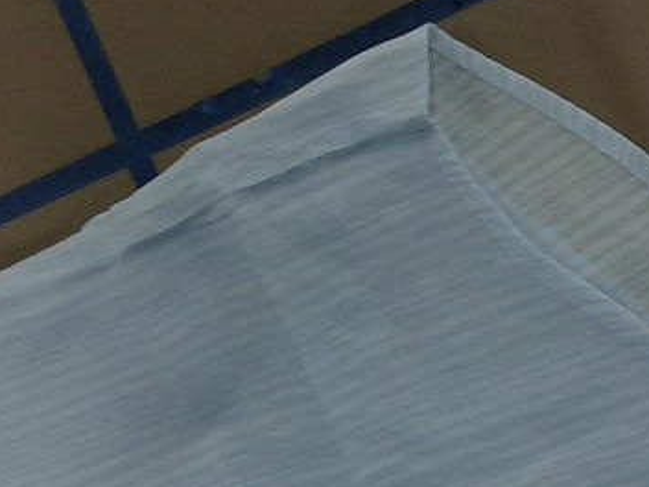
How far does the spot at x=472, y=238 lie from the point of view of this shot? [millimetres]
about 272 mm
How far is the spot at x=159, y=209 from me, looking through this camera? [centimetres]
about 29.7 cm
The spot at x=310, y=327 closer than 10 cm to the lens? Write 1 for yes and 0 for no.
0
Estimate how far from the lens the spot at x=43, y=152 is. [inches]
about 12.2 in
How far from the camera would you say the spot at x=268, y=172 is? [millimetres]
about 284 mm
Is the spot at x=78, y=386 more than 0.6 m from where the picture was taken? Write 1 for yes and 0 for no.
0
